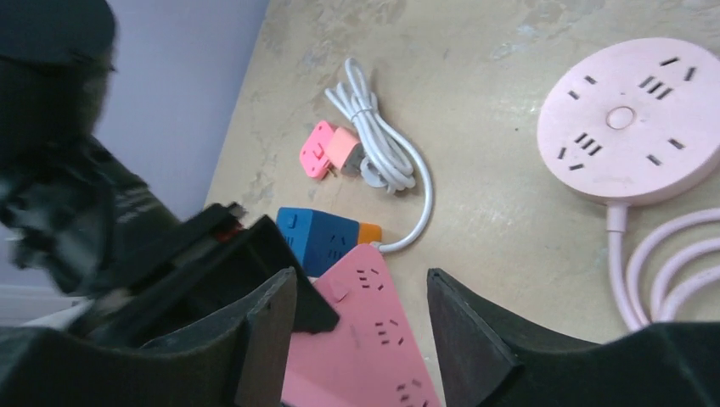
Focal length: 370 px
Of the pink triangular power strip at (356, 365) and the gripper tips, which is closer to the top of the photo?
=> The gripper tips
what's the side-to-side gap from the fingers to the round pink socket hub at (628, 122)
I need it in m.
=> Right: 0.161 metres
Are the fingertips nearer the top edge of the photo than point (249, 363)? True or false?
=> True
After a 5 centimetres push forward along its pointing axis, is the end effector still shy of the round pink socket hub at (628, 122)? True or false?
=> True
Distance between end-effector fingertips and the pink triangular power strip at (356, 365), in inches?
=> 3.9 inches
